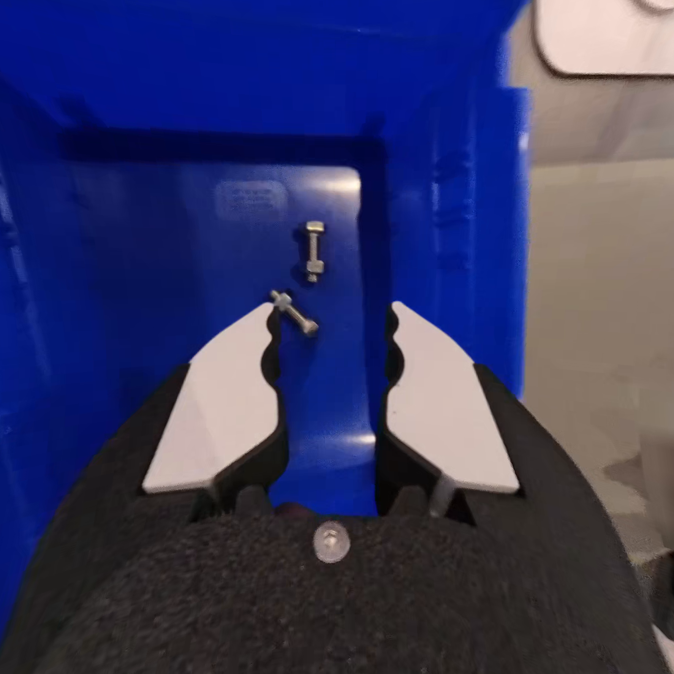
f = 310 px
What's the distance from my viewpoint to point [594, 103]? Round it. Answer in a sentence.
It's roughly 24cm from the lens.
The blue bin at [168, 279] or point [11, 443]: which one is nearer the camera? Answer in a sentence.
The nearer one is point [11, 443].
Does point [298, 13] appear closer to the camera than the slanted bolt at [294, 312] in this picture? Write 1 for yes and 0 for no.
1
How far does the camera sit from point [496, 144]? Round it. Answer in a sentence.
I'd say 13cm.
